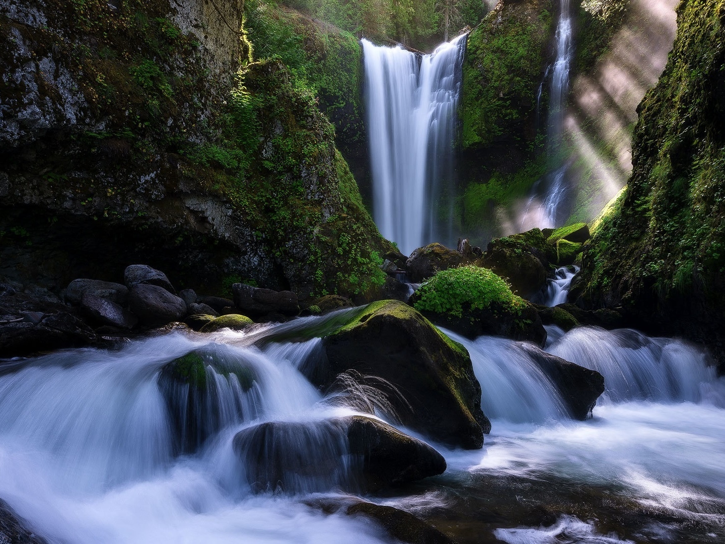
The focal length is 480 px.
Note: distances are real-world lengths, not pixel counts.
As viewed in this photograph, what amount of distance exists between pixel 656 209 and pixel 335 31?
61.9ft

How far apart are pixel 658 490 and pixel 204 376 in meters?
4.49

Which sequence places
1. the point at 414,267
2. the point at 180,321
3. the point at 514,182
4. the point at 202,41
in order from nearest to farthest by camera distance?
1. the point at 180,321
2. the point at 202,41
3. the point at 414,267
4. the point at 514,182

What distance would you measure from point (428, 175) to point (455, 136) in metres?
2.42

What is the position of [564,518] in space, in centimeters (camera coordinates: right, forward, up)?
(155, 361, -189)

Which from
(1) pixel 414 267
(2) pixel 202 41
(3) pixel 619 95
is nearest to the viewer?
(2) pixel 202 41

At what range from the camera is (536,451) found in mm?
5430

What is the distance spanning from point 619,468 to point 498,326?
381cm

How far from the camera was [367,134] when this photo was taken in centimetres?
2291

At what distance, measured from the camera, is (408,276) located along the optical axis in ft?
46.3

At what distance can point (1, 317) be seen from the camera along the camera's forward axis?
7.38 metres

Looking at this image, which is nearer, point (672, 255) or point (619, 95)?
point (672, 255)

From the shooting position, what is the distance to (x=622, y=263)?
403 inches

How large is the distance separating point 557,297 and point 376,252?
17.2 ft

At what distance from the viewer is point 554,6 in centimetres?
2296

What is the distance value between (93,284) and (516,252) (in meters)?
9.99

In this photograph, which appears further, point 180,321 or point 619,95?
point 619,95

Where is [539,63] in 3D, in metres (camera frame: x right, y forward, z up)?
(8.60, 22.86, 10.11)

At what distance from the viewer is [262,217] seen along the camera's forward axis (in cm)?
1101

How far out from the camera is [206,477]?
427 centimetres

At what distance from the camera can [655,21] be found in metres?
18.9

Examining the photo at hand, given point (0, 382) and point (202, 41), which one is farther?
point (202, 41)

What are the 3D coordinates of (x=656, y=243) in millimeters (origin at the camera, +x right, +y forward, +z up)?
(5665, 8912, 550)
